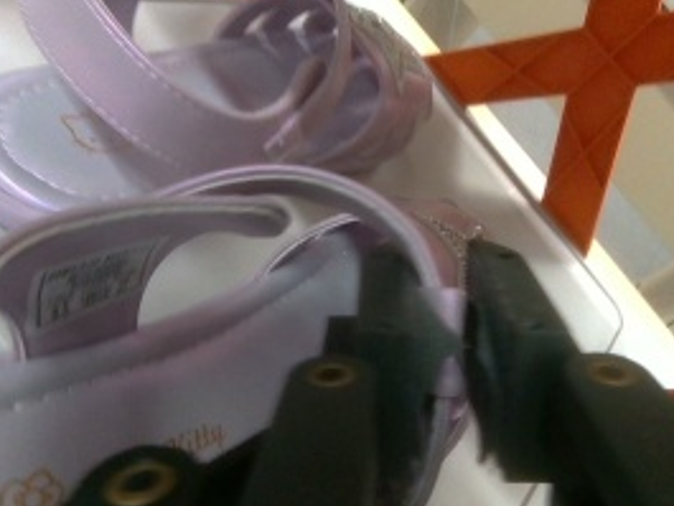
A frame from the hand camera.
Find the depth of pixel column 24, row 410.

10.1 centimetres

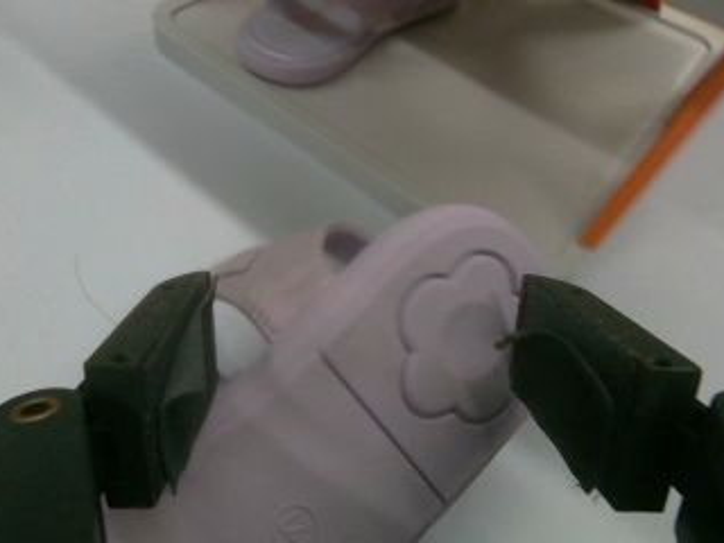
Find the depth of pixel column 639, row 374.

6.9 centimetres

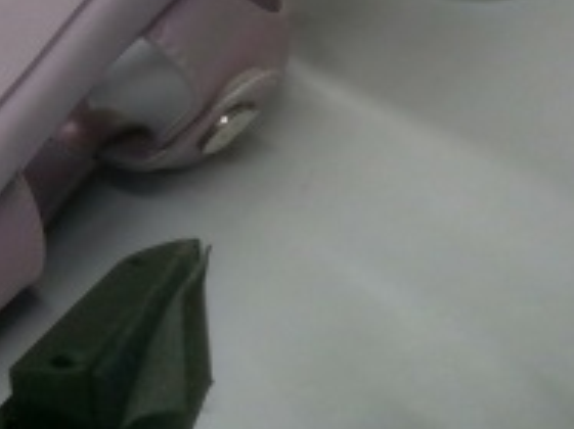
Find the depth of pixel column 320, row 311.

15.0 centimetres

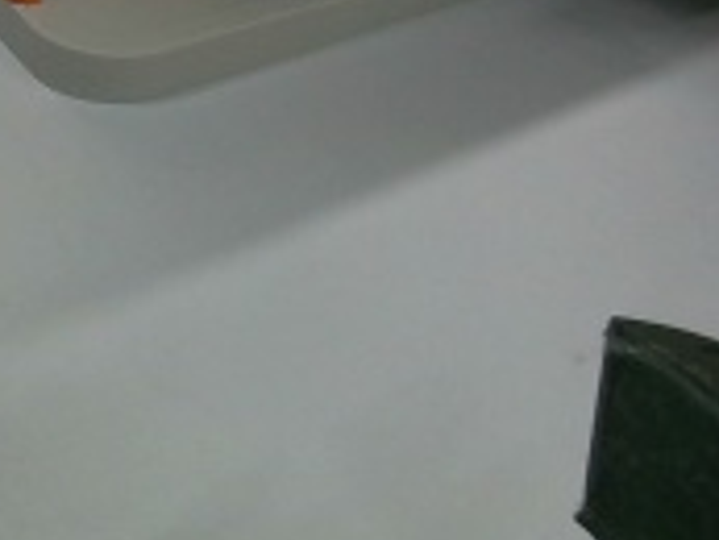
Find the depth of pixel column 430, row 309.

17.5 centimetres

